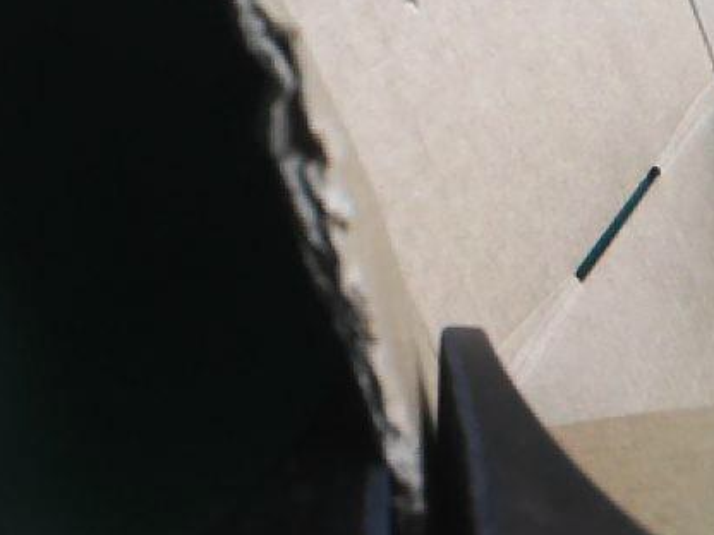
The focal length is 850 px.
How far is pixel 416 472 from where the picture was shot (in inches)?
3.51

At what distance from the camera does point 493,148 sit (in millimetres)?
217

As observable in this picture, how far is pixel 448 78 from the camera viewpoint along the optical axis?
20.8 centimetres

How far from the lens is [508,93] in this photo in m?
0.222

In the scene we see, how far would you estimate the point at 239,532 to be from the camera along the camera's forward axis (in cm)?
7.4

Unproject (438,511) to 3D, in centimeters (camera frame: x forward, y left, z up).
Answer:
(9.6, -0.9, -2.6)

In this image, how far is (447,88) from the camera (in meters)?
0.207

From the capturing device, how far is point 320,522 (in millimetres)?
75

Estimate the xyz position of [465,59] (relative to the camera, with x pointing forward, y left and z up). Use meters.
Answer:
(0.212, -0.028, 0.053)

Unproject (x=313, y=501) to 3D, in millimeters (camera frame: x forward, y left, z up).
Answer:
(79, 4, -21)

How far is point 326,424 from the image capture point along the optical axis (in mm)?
93

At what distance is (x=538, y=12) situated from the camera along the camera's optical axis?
231 millimetres
